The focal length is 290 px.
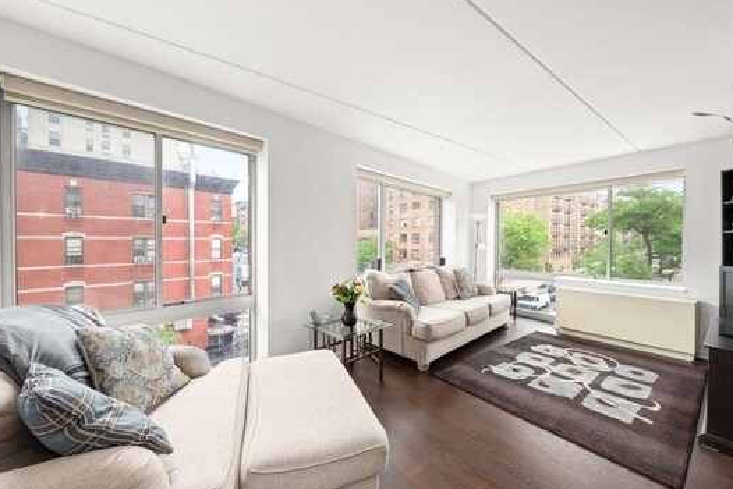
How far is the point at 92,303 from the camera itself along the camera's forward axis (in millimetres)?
1982

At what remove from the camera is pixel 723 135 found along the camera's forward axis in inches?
122

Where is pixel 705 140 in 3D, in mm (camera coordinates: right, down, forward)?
(3624, -1115, 3230)

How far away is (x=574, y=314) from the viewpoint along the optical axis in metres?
3.83

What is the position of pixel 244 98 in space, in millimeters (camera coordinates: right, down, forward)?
(-1008, -1199, 2418)

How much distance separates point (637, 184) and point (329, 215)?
12.9ft

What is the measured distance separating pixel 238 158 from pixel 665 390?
4.15 m

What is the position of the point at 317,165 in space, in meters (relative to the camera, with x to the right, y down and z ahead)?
(-0.51, -0.81, 3.00)

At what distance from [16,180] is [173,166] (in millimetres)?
845

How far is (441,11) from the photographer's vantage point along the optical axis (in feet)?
4.85

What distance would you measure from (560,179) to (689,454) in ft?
11.5

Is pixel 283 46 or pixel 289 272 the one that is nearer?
pixel 283 46

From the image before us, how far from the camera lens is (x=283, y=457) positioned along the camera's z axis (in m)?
1.04

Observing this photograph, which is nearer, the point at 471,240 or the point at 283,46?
the point at 283,46

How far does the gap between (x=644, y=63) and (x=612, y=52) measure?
294mm

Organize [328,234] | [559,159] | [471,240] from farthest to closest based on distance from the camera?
[471,240] > [559,159] > [328,234]

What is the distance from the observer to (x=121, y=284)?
2.09 m

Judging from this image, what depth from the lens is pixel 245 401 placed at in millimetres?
1433

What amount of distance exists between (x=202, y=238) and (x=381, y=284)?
1.79m

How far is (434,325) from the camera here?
277cm

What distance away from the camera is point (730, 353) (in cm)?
175

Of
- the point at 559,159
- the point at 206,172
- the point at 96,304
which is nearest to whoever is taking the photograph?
the point at 96,304

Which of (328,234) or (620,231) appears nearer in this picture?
(328,234)
